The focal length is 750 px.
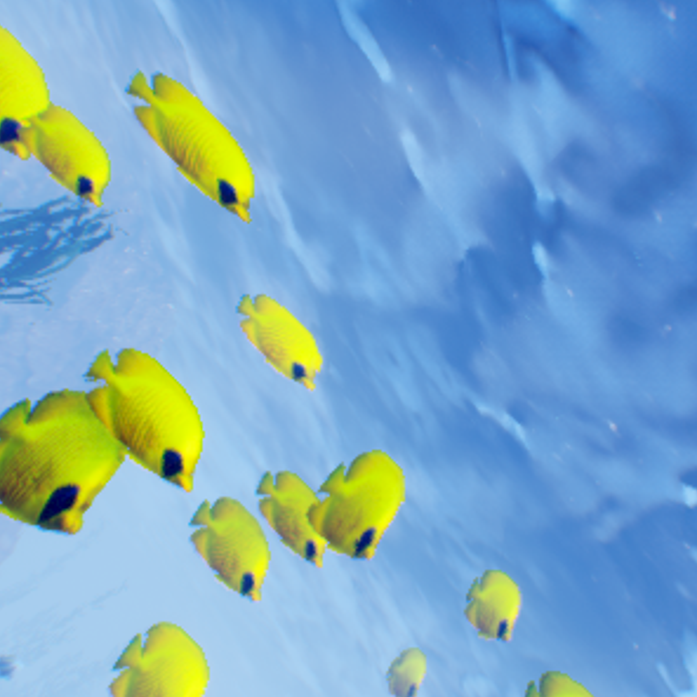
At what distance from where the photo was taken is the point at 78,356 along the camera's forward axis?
2744 centimetres

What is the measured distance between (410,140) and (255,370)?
14187 mm

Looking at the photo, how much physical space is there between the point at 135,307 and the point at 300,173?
13.7 meters

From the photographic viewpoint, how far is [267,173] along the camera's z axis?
59.7 ft

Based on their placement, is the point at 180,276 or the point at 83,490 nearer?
the point at 83,490

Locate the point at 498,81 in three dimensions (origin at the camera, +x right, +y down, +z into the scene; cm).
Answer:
(221, -392, 1058)

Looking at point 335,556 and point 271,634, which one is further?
point 271,634

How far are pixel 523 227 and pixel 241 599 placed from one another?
41.9m

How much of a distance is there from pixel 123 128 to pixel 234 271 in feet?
21.1

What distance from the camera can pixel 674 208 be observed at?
29.7 feet

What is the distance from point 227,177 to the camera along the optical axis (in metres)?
3.58

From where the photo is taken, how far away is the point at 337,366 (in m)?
20.1

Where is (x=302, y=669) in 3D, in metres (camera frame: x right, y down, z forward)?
(-2.19, 17.62, 43.62)

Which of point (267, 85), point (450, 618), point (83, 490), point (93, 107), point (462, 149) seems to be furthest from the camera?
point (93, 107)

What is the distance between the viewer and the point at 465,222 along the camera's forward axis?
1280 centimetres

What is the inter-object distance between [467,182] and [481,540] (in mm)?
9448

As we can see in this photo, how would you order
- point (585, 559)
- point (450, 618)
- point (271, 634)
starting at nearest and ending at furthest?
point (585, 559) → point (450, 618) → point (271, 634)

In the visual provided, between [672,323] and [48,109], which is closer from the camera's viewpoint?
[48,109]

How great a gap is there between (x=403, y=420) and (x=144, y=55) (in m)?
12.1

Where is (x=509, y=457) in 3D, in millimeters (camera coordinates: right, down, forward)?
(3360, 2210, 15241)

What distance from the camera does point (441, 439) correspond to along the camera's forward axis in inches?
681

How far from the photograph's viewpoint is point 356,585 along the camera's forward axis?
2796 centimetres

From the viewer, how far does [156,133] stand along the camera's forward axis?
352cm
